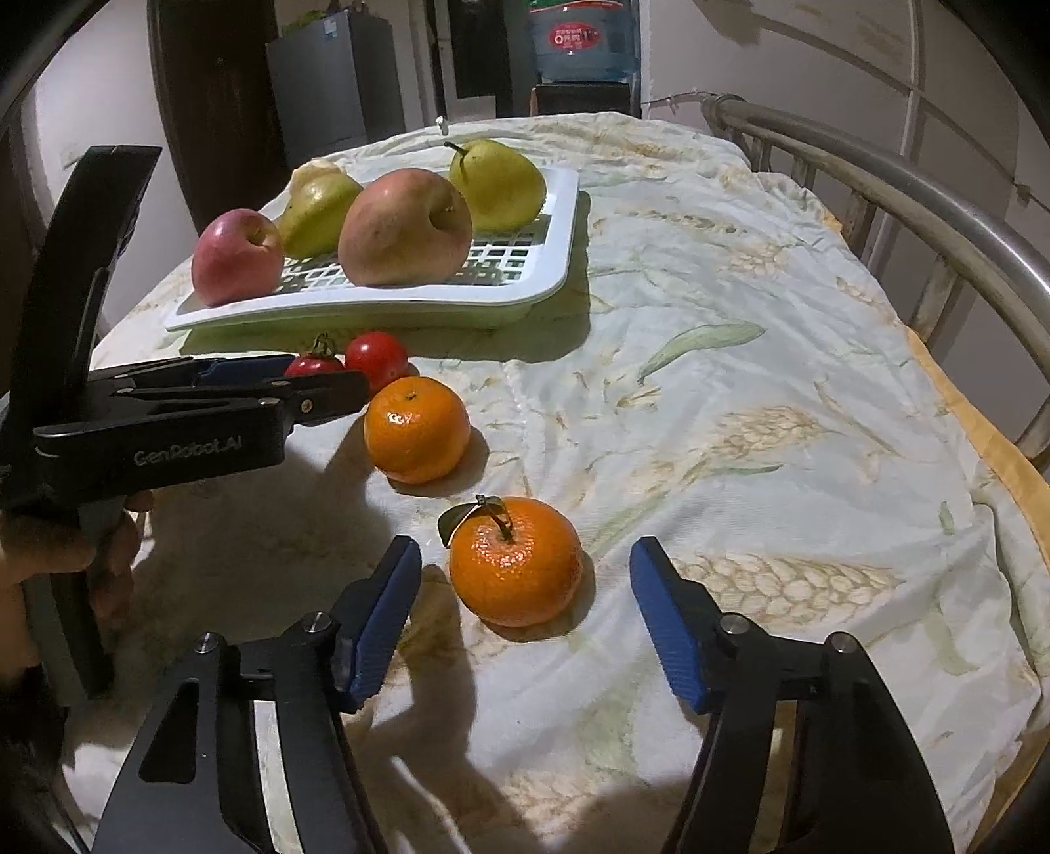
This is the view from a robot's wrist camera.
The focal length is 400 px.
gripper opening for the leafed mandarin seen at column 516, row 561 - 3.9 cm
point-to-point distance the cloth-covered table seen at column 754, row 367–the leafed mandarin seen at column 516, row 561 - 15.4 cm
